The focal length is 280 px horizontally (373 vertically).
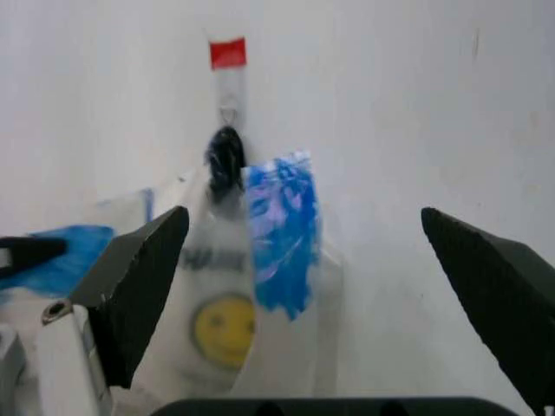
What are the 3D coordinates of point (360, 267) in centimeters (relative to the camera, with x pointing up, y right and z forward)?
(-5.3, 10.7, 34.9)

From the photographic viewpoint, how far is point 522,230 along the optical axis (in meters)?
0.287

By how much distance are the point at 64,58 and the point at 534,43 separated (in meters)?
0.607

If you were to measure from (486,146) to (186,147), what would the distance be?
1.184ft

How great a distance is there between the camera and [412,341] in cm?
34.5

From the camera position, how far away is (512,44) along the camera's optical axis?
0.261 m

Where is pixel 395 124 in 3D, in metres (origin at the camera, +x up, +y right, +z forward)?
(0.071, 0.133, 0.306)

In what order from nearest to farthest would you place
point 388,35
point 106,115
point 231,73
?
point 388,35 < point 231,73 < point 106,115

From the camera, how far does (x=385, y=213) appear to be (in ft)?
1.074

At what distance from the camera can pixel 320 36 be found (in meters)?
0.313

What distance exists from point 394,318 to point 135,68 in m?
0.434

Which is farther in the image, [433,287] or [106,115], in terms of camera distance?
[106,115]

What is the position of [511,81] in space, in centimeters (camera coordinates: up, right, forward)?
(9.3, 22.9, 26.6)

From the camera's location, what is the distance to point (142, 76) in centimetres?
39.9

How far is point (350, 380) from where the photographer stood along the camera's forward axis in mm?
383

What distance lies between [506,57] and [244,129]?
0.924ft

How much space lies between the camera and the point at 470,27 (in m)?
0.268

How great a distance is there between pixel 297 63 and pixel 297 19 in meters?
0.036

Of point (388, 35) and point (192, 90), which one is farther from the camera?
point (192, 90)

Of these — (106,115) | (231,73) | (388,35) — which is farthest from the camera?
(106,115)

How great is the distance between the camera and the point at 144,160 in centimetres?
42.7

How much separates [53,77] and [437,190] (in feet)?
1.912

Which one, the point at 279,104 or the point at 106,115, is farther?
the point at 106,115
